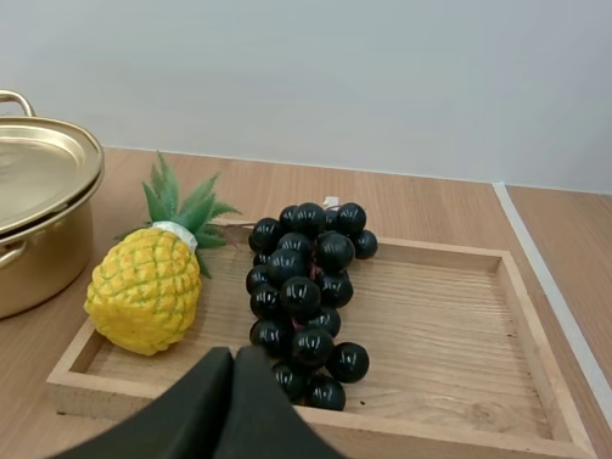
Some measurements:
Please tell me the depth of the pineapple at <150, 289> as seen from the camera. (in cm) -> 23.2 cm
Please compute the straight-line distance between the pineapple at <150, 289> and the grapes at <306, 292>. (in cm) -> 7.8 cm
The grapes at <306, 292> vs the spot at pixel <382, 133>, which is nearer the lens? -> the grapes at <306, 292>
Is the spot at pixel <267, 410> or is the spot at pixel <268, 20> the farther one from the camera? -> the spot at pixel <268, 20>
